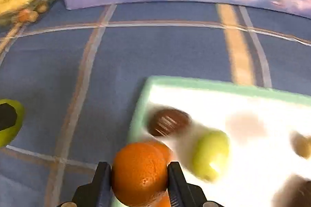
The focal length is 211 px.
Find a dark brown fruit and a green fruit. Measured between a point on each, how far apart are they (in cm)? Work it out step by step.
Dark brown fruit: at (168, 123), depth ≈ 19.0 cm
Green fruit: at (4, 134), depth ≈ 11.8 cm
Gap in the image plane ≈ 11.5 cm
Depth gap = 19.0 − 11.8 = 7.2 cm
Distance = √(gap in the image plane² + depth gap²) = √(11.5² + 7.2²) = 13.6 cm
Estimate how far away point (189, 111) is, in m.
0.220
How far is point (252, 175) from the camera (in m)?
0.175
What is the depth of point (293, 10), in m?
0.277
